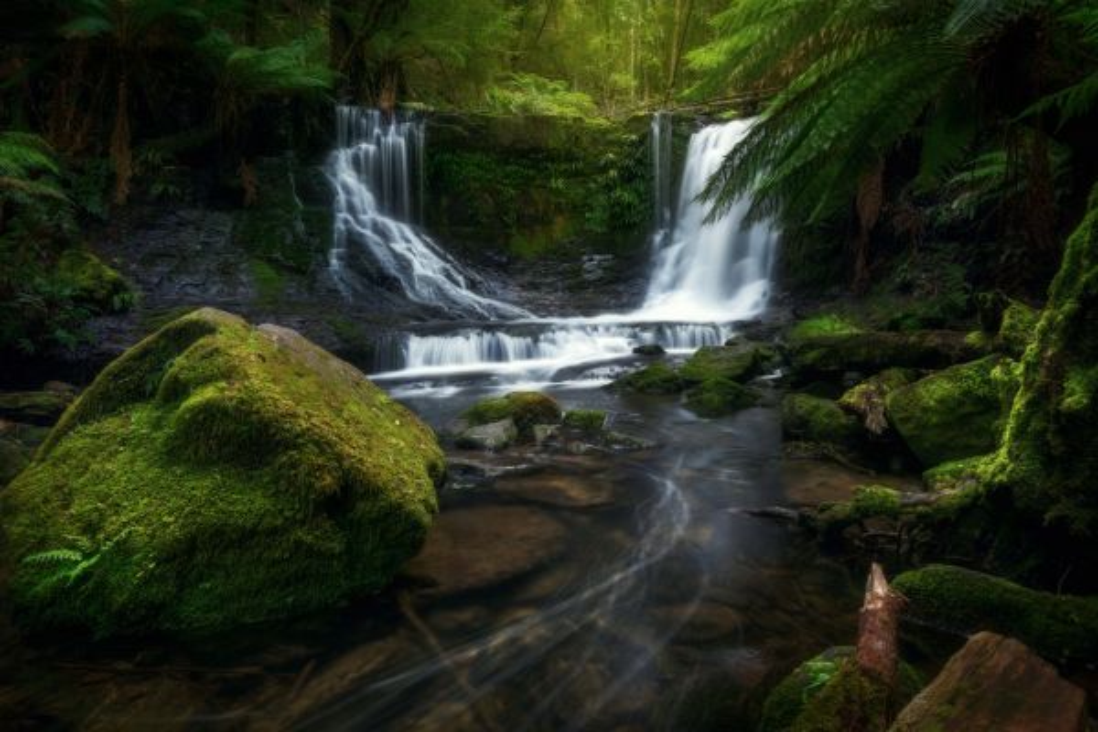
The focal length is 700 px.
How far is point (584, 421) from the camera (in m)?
6.20
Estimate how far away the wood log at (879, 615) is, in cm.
161.8
